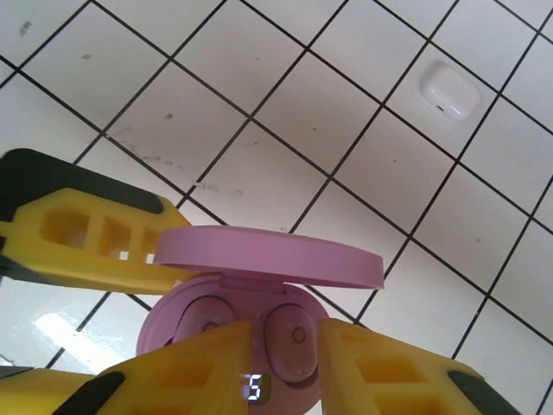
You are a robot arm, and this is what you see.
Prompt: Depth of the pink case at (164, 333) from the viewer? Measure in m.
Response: about 0.092 m

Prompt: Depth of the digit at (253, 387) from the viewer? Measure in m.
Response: about 0.093 m

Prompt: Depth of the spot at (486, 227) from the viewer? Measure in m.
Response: about 0.354 m

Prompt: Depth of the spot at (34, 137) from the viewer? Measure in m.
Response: about 0.313 m

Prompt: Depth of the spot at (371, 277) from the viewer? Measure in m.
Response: about 0.083 m

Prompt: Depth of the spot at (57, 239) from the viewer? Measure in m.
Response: about 0.083 m

